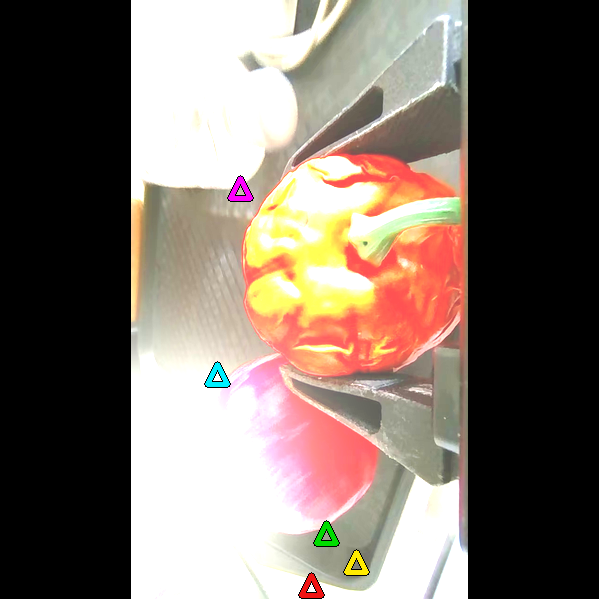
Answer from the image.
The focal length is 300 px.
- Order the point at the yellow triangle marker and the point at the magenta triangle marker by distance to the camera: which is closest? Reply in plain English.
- The point at the yellow triangle marker, I think.
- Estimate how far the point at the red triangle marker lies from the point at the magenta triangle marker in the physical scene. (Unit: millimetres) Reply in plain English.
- I get 298mm.
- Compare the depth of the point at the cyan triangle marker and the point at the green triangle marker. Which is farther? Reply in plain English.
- The point at the cyan triangle marker sits farther back.
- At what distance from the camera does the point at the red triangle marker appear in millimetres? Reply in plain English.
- It's about 215mm away.
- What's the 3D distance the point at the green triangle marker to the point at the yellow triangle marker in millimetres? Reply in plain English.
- About 26mm apart.
